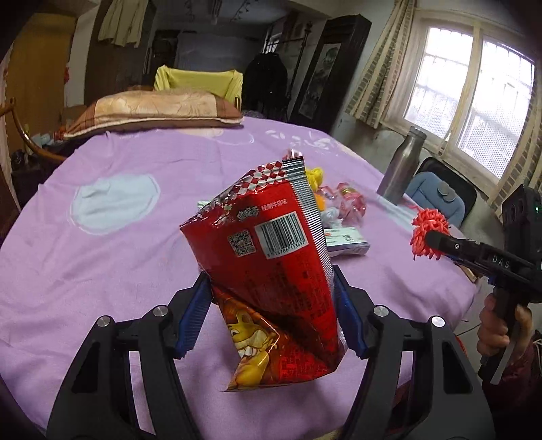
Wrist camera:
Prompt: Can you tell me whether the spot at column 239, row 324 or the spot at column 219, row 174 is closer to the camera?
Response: Out of the spot at column 239, row 324 and the spot at column 219, row 174, closest to the camera is the spot at column 239, row 324.

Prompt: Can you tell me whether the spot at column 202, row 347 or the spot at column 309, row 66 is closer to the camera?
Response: Out of the spot at column 202, row 347 and the spot at column 309, row 66, closest to the camera is the spot at column 202, row 347.

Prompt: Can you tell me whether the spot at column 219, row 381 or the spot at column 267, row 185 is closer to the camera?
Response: Out of the spot at column 219, row 381 and the spot at column 267, row 185, closest to the camera is the spot at column 267, row 185.

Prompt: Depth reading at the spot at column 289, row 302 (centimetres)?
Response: As far as I can tell, the spot at column 289, row 302 is 8.3 cm from the camera.

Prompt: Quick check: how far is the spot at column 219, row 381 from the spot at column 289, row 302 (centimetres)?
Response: A straight line from the spot at column 219, row 381 to the spot at column 289, row 302 would be 10.2 cm long.

